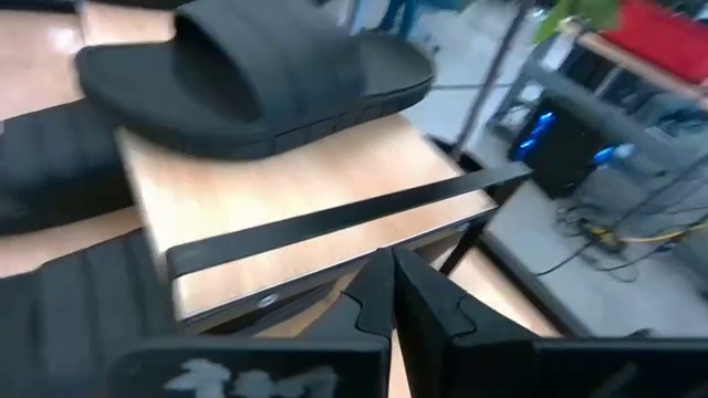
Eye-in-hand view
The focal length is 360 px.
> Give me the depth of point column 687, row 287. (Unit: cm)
197.3 centimetres
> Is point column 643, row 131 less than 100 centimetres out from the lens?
nope
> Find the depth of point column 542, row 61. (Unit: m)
2.452 metres
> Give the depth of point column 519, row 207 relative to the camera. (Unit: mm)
2049 millimetres
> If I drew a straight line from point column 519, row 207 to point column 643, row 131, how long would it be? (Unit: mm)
904 millimetres
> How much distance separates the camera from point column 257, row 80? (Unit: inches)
6.6 inches
